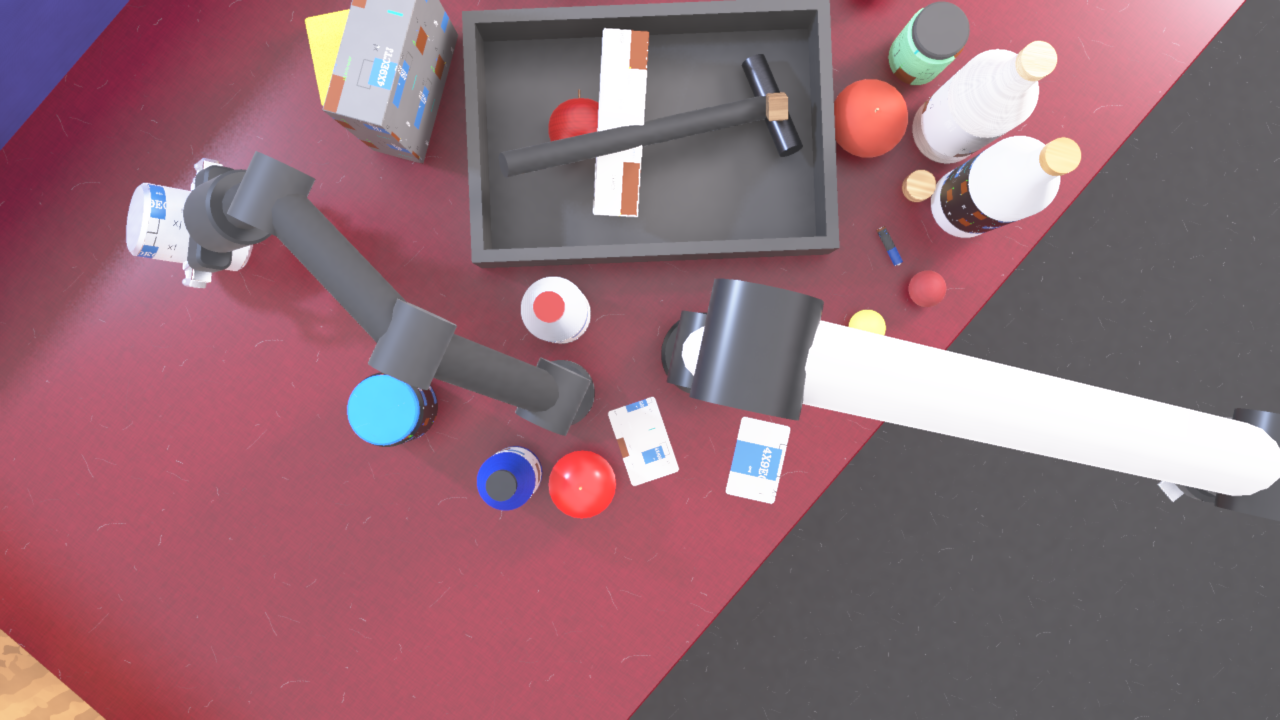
Is the bottle at [555, 310] nearer than 0.49 meters to the camera or not? Format: JSON -> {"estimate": false}
Is the surface at [759, 61] nearer than 0.8 meters to the camera or not? Format: JSON -> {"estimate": false}
Is the block at [777, 106] nearer than 0.57 meters to the camera or not? Format: JSON -> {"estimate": false}
Is the box at [392, 74] nearer than 2.3 meters to the camera or not? Format: JSON -> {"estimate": true}
Is the ball at [927, 288] nearer than 0.5 meters to the camera or not? Format: JSON -> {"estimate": false}
Is the surface at [826, 184] nearer than 2.6 meters to the camera or not? Format: JSON -> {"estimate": true}
Checking: how far is the surface at [55, 476] from my camera right now in metres? Format: JSON -> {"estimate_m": 1.30}
